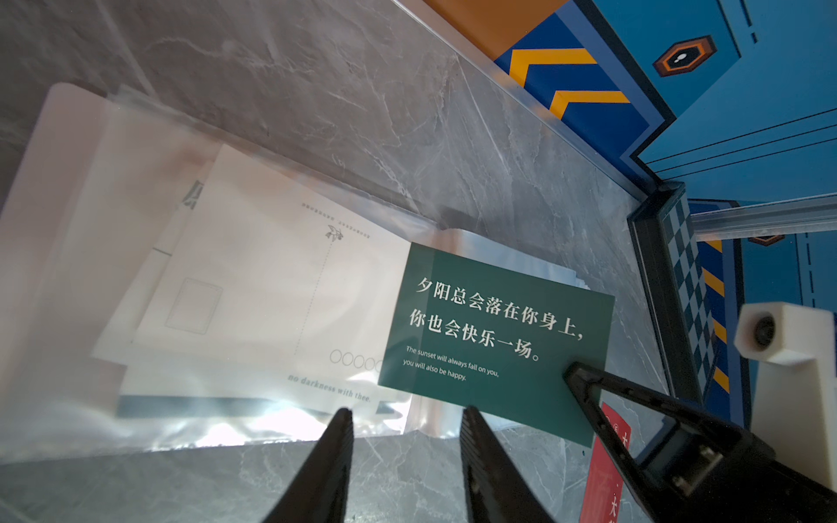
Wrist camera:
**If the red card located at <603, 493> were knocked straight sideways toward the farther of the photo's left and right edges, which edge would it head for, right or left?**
left

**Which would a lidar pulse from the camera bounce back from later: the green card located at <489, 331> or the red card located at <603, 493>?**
the red card

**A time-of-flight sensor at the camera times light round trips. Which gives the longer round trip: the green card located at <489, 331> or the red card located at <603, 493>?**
the red card

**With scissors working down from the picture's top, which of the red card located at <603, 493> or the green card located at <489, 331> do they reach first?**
the green card

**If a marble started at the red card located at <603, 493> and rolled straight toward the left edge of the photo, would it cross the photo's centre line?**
yes

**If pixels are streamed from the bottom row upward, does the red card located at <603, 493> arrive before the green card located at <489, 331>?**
yes

